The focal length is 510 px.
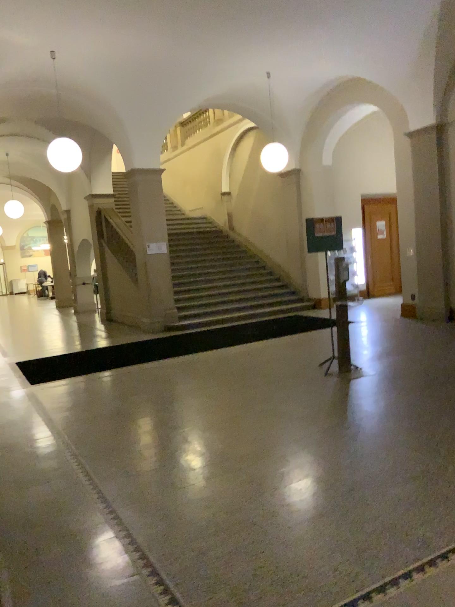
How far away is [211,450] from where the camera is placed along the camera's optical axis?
3.83 meters

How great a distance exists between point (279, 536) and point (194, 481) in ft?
2.79

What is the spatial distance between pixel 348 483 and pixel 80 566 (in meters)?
1.62

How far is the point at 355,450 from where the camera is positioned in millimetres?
3621

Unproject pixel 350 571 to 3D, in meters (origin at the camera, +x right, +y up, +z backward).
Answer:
(0.57, -1.25, -2.31)

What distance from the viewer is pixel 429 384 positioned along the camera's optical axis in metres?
4.94

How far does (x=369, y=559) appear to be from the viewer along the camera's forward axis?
7.82 ft

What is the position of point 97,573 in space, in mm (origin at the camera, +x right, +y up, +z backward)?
(-620, -1327, -2426)

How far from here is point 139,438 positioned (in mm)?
4180

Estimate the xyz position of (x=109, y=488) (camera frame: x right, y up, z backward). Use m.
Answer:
(-0.77, -1.25, -3.31)

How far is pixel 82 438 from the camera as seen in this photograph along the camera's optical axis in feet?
14.0

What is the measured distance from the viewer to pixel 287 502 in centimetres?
296

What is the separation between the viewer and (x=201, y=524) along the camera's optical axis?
9.17ft

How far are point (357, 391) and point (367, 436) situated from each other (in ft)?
3.65

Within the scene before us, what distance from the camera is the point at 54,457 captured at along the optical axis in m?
3.92
